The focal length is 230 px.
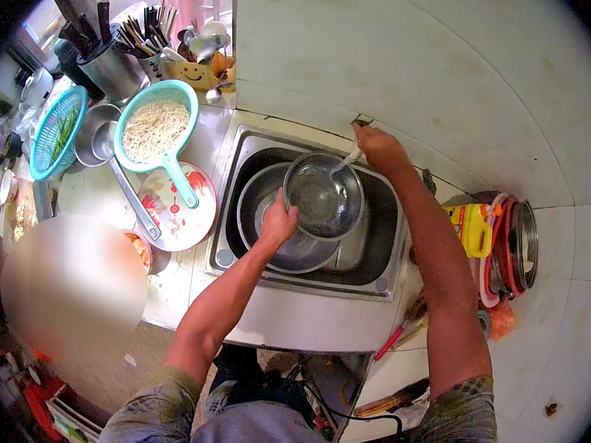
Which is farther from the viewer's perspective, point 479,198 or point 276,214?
point 479,198

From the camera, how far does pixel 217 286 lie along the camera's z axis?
35.5 cm

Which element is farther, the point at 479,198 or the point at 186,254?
the point at 479,198

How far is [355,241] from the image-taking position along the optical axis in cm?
75.2

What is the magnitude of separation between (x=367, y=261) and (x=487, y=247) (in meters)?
0.427

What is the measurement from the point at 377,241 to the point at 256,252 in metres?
0.508

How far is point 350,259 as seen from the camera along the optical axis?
754 millimetres

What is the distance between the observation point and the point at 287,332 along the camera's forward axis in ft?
1.826

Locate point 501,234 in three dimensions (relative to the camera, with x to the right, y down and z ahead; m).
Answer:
(0.572, 0.031, 0.439)

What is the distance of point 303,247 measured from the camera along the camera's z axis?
0.662 metres

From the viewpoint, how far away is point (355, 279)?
762mm

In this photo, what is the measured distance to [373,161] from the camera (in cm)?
40.8

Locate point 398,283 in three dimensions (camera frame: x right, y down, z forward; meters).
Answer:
(0.307, 0.184, 0.613)

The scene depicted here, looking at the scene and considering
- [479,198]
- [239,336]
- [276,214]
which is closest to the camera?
[276,214]

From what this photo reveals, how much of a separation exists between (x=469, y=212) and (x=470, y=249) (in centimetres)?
9.9

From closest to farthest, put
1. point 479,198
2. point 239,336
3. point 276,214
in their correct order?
point 276,214, point 239,336, point 479,198

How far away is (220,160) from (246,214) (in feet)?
0.555

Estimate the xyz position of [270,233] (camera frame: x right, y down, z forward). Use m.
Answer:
(-0.050, 0.024, 0.444)

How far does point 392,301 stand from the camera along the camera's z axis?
607 mm

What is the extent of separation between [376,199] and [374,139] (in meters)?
0.403

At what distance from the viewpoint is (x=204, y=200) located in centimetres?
50.1

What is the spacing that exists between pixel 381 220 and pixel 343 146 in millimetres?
318
